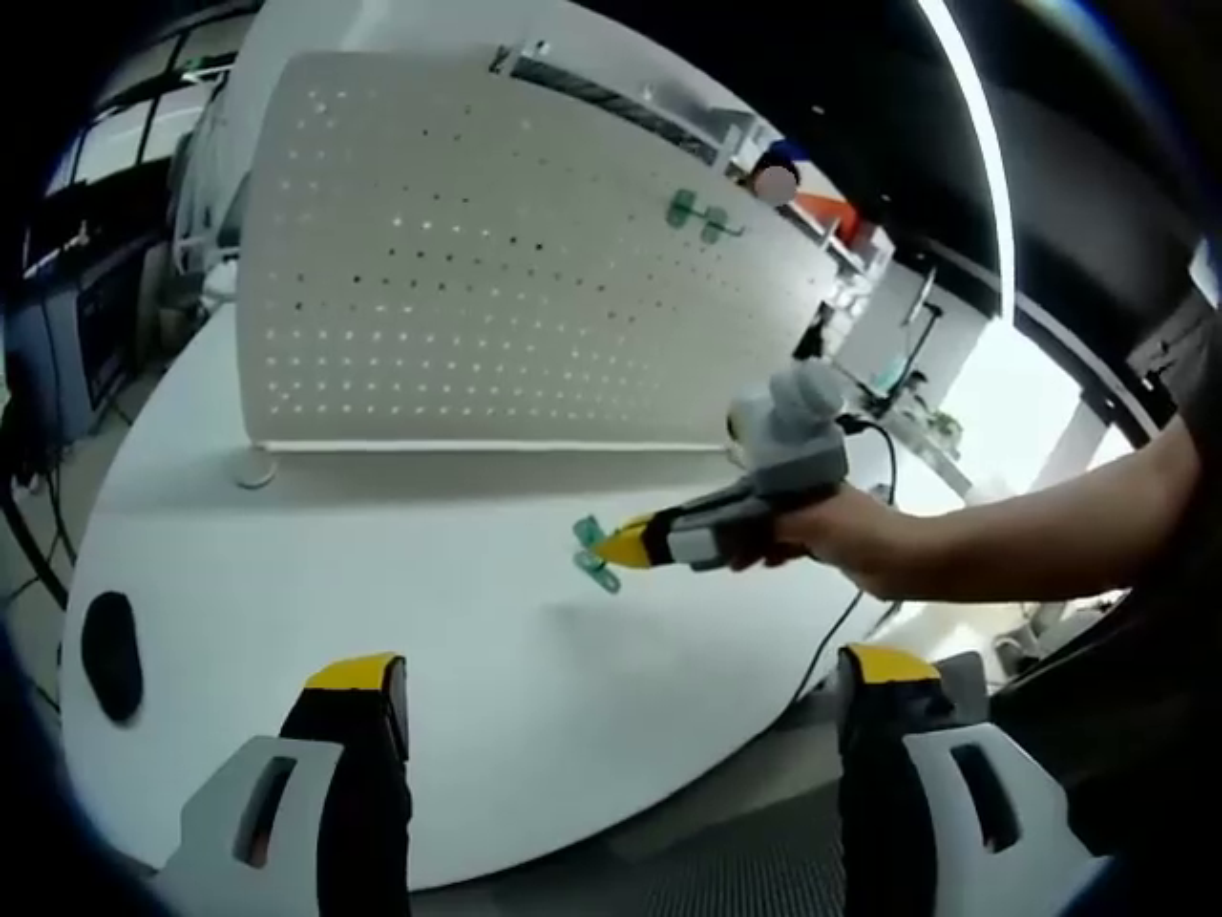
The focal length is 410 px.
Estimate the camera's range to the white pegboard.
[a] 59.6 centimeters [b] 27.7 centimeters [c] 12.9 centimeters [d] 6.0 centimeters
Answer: b
